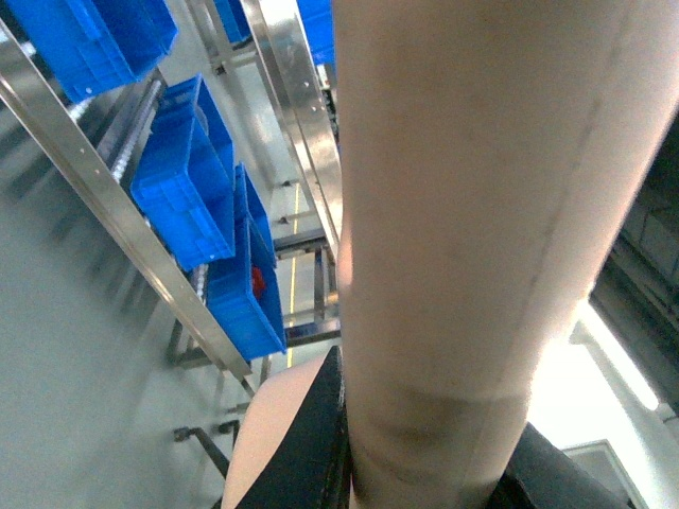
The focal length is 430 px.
Looking at the spot at x=384, y=431 and the spot at x=308, y=162, the camera sits closer to the spot at x=384, y=431.
The actual distance between the spot at x=521, y=420 and the spot at x=384, y=171 is close to 4.1 cm.
The camera is separated from the spot at x=521, y=420 by 6.1 cm.
Depth comparison of the spot at x=124, y=228 and the spot at x=590, y=153: the farther is the spot at x=124, y=228.
The photo places the spot at x=412, y=428 at a depth of 6.1 cm.
The spot at x=384, y=171 appears at a camera distance of 4.7 cm.
